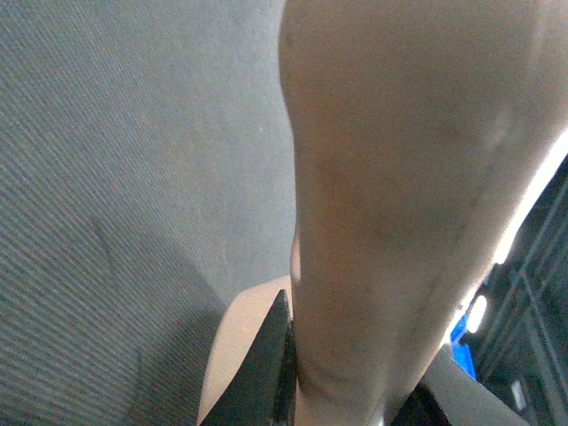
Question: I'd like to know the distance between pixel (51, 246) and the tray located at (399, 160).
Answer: 11 cm

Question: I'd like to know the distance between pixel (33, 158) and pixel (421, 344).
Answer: 12 cm

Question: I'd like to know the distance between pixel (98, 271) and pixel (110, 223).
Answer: 2 cm

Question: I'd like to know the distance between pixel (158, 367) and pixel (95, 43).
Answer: 13 cm

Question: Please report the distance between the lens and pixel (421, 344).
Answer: 6 cm

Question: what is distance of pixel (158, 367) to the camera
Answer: 14 cm

